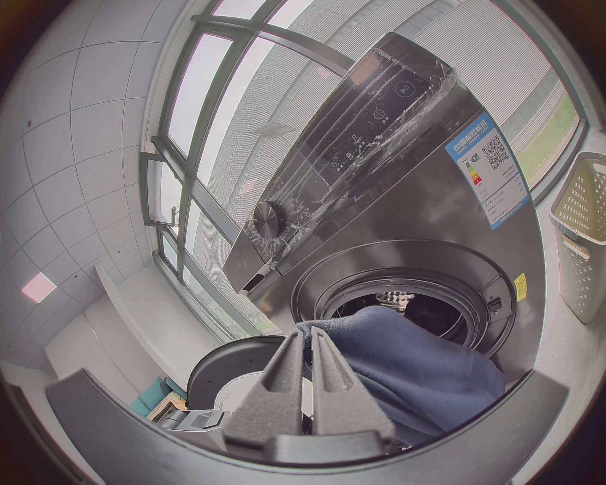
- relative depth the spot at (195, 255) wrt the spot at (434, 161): 85in
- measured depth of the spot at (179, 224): 79in
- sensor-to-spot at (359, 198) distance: 7in
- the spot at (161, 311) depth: 98in
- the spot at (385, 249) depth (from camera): 8in
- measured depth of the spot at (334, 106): 6in
